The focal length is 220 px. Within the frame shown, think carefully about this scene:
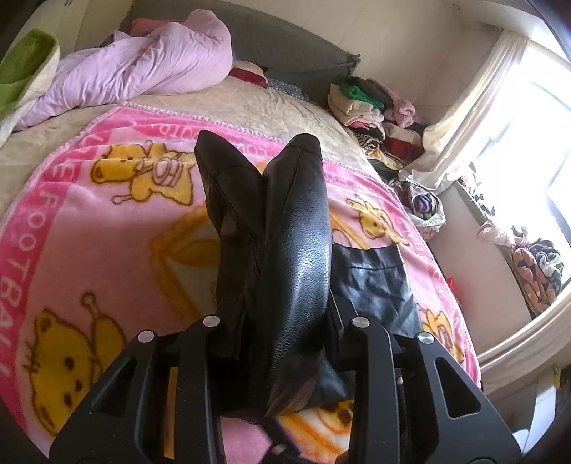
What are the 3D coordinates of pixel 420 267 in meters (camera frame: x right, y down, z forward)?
(0.369, 0.111, 0.512)

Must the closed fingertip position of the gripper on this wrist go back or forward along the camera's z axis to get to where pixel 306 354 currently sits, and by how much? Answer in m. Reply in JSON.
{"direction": "back", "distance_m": 0.045}

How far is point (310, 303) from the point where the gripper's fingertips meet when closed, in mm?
43

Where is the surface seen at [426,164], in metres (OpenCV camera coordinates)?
(1.204, -0.534, 1.545)

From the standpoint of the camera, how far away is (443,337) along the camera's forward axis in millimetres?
363

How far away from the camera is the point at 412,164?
1627 millimetres

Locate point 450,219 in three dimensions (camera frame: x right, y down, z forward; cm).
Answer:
(139.5, -6.7, 148.0)

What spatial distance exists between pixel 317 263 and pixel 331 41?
2.25 metres

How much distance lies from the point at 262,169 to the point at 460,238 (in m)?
1.71

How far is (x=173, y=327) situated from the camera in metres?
0.20

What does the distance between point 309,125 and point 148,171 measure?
3.021 feet

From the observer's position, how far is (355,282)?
1.002 ft

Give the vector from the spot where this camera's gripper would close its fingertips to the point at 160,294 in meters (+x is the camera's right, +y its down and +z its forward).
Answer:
(-0.141, 0.041, 0.082)

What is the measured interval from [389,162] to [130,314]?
1.84 metres

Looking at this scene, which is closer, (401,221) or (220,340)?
(220,340)

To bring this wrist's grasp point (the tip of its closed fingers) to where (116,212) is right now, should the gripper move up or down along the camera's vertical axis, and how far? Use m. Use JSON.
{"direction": "up", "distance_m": 0.055}

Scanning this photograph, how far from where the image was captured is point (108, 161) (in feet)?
0.90

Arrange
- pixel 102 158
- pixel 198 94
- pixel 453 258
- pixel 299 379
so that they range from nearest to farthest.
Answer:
1. pixel 299 379
2. pixel 102 158
3. pixel 198 94
4. pixel 453 258

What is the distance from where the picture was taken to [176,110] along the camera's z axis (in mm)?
559

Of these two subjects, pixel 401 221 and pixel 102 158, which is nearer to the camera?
pixel 102 158

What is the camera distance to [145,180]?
308 millimetres

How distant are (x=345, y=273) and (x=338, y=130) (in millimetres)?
1152

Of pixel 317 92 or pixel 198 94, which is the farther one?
pixel 317 92

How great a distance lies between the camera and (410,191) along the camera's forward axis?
1.47 metres

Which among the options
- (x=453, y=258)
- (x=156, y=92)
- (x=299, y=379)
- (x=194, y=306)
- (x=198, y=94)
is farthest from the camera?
(x=453, y=258)

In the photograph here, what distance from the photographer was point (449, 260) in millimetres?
1393

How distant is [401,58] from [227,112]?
2170 millimetres
